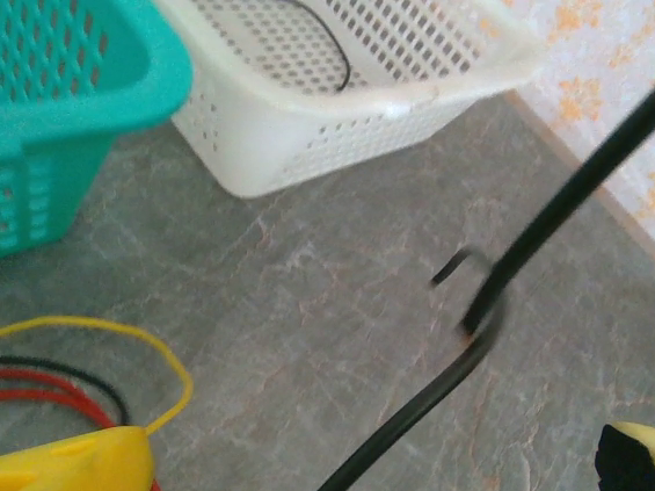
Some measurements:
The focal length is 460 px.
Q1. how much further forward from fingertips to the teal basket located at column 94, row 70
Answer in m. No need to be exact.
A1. About 0.12 meters, forward only.

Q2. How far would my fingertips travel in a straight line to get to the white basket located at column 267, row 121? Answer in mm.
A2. Approximately 129 millimeters.

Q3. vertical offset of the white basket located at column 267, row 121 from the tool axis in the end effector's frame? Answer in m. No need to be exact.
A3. The TCP, moving up or down in the gripper's own frame to center on the white basket located at column 267, row 121, needs to go 0.05 meters up.

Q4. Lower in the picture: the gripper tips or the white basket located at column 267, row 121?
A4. In the picture, the gripper tips appear lower than the white basket located at column 267, row 121.

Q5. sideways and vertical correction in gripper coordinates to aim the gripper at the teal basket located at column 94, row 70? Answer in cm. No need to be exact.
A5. Aligning the claw with the teal basket located at column 94, row 70 in the gripper's own frame takes 11 centimeters left and 7 centimeters up.

